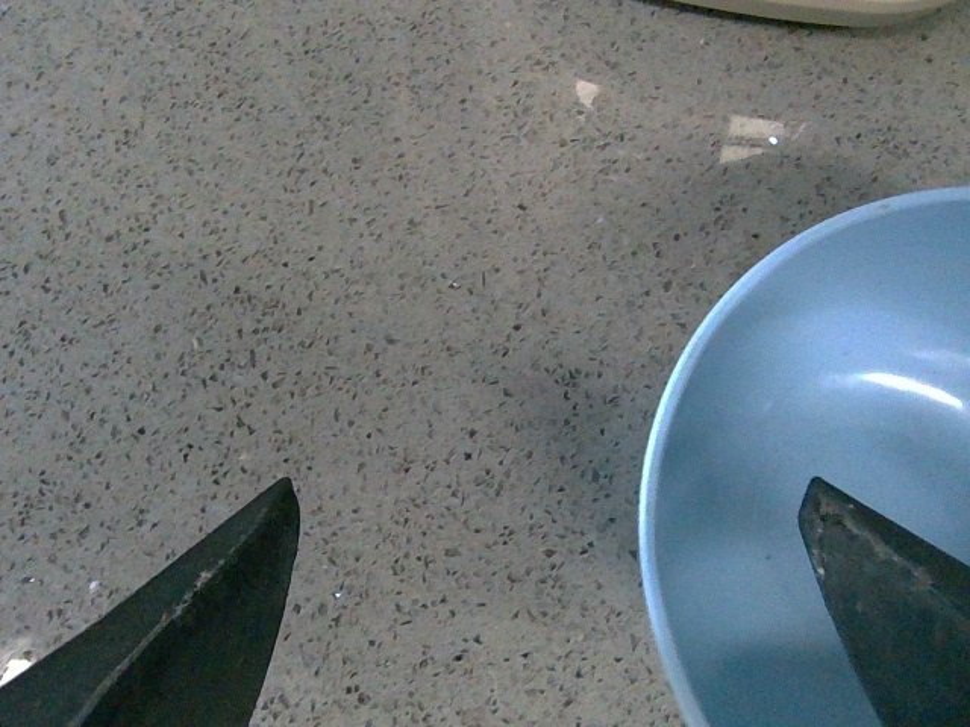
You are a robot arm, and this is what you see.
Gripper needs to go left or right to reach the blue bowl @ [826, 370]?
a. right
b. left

a

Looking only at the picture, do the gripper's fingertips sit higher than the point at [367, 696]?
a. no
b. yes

b

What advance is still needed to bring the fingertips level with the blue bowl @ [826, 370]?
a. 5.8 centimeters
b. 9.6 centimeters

a

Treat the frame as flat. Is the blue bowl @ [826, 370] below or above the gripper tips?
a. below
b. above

b

